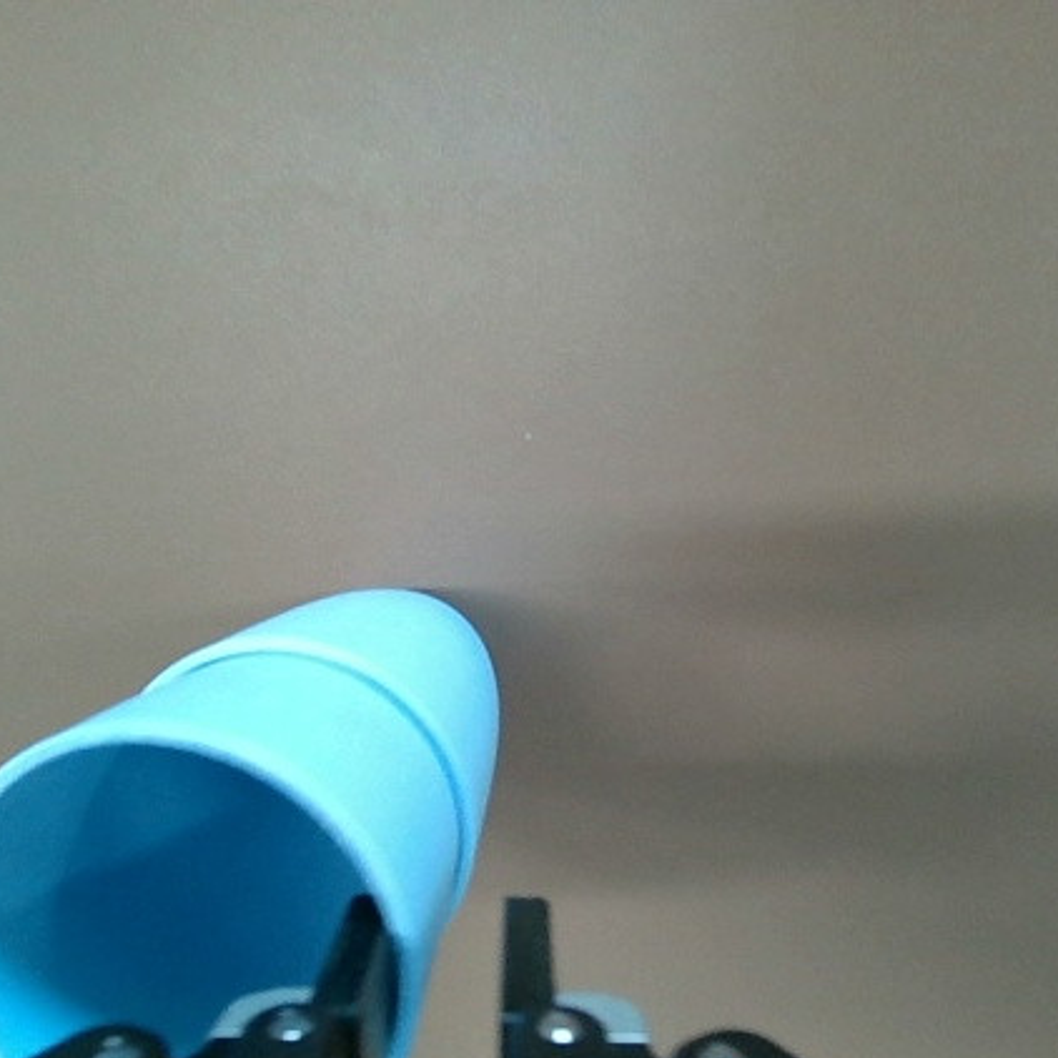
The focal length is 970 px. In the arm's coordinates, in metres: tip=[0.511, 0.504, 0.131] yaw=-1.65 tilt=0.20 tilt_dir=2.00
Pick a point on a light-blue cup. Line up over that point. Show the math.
Light-blue cup: at (156, 866)
Spot straight below the gripper: (453, 958)
Error right in the picture ≈ -0.070 m
Error up in the picture ≈ -0.002 m
Picture right, in the arm's axes = (cos(yaw), sin(yaw)) = (cos(-1.65), sin(-1.65)) = (-0.079, -0.997)
Picture up, in the arm's axes = (-sin(yaw), cos(yaw)) = (0.997, -0.079)
Move = error right × picture right + error up × picture up = -0.070 × (-0.079, -0.997) + (-0.002) × (0.997, -0.079) = (0.004, 0.070) m
Target = tip + move = (0.511, 0.504) + (0.004, 0.070) = (0.515, 0.574) m
Distance to move = √(0.004² + 0.070²) = 0.070 m
Lined up already (within 0.02 m)? 0.070 ≥ 0.02, so no
